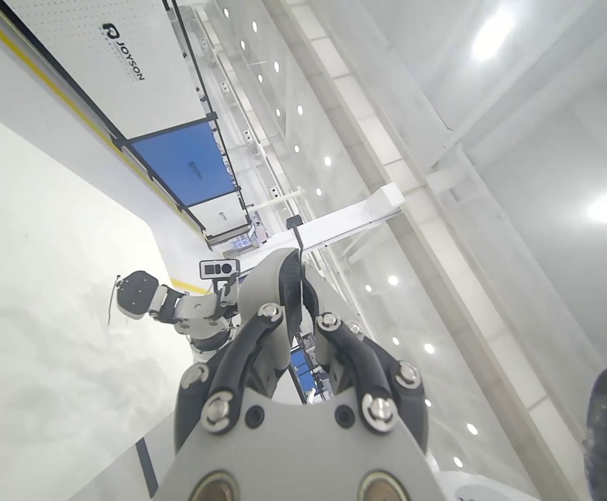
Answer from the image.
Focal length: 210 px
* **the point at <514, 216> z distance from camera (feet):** 7.1
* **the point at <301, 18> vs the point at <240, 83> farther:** point at <240, 83>
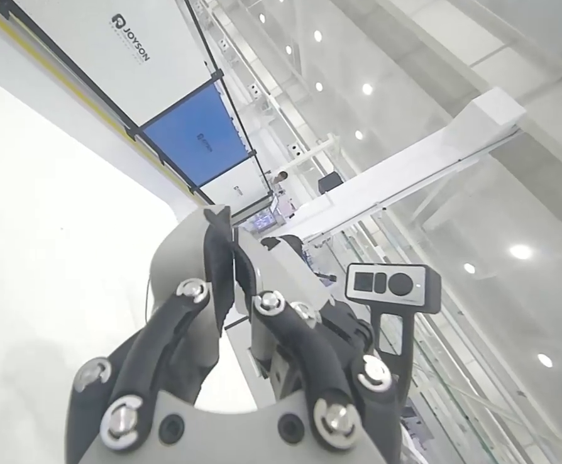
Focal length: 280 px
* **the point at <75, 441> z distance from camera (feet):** 0.2
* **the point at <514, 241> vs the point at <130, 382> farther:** point at <514, 241>
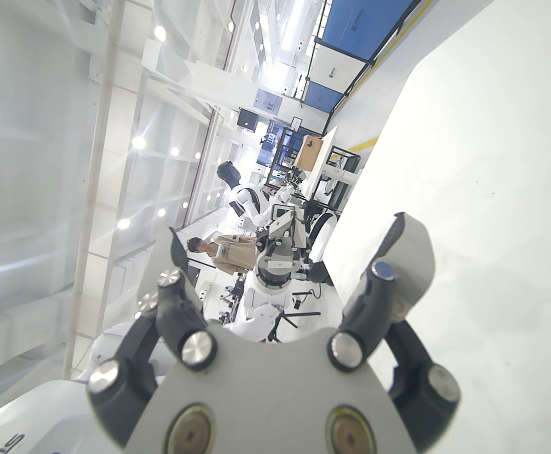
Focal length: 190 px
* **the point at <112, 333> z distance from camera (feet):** 1.5
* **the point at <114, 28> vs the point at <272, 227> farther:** point at <114, 28>
